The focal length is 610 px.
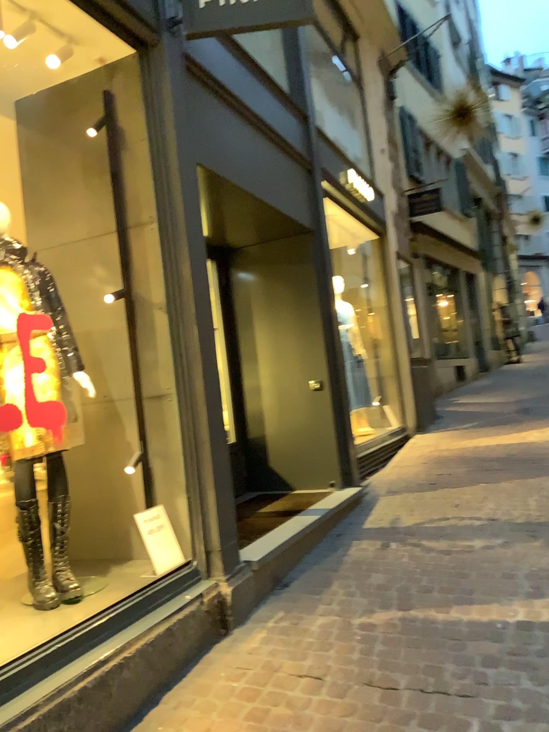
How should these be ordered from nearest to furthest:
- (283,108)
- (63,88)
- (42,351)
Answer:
(42,351) → (63,88) → (283,108)

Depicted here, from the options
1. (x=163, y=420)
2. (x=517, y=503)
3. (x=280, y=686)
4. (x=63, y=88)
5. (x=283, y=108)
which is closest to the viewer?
(x=280, y=686)

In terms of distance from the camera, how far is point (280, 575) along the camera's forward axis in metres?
3.49

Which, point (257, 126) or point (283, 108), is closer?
point (257, 126)

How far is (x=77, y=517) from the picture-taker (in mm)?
3219

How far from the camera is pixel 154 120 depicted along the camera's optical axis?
10.5 ft

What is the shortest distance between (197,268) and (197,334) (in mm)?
349

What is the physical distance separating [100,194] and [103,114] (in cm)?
43

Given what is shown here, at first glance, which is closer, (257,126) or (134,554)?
(134,554)

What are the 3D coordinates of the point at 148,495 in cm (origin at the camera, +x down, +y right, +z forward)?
(71, -65, 317)

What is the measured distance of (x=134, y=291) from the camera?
321 centimetres

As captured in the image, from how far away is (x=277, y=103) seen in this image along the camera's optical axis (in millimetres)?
4734

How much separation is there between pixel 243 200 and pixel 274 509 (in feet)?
7.15

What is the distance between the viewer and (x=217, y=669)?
2.56m

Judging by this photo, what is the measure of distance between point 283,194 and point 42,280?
2.18 meters

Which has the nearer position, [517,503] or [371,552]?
[371,552]

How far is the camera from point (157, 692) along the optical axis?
2490mm

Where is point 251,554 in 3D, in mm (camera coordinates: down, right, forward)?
(1122, -123, 3463)

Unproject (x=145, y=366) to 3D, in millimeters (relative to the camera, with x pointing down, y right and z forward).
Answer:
(42, -667, 3178)

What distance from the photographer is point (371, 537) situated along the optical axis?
394cm

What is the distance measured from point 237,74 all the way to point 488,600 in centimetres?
367

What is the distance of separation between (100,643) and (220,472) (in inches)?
41.0

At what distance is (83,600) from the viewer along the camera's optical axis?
253 centimetres
